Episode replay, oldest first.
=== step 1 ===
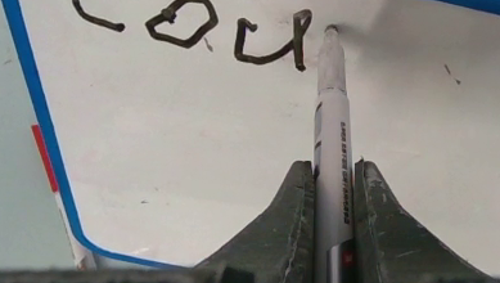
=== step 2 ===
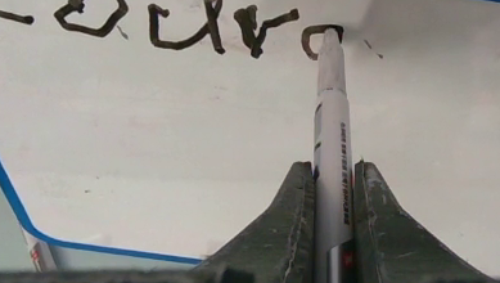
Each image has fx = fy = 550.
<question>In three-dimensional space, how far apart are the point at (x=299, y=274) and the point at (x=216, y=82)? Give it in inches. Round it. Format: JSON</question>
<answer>{"answer_in": 5}</answer>
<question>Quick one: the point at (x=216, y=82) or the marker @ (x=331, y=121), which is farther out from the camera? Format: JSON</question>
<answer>{"answer": "point at (x=216, y=82)"}</answer>
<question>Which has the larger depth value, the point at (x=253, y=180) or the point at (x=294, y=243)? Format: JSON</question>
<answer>{"answer": "point at (x=253, y=180)"}</answer>
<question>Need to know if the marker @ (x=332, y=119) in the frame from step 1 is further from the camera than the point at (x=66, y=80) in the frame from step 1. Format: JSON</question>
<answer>{"answer": false}</answer>
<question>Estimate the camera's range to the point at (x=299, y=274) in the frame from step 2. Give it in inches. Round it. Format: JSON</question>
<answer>{"answer_in": 3}</answer>
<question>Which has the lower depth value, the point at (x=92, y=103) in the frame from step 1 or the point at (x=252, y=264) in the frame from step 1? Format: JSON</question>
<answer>{"answer": "point at (x=252, y=264) in the frame from step 1"}</answer>
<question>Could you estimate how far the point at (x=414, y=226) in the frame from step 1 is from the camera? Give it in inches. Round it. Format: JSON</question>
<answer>{"answer_in": 4}</answer>
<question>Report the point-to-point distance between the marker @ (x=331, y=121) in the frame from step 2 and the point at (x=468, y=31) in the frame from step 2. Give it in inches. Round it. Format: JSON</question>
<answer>{"answer_in": 2}</answer>
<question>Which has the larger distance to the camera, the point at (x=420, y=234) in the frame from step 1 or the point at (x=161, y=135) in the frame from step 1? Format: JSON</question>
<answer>{"answer": "point at (x=161, y=135) in the frame from step 1"}</answer>
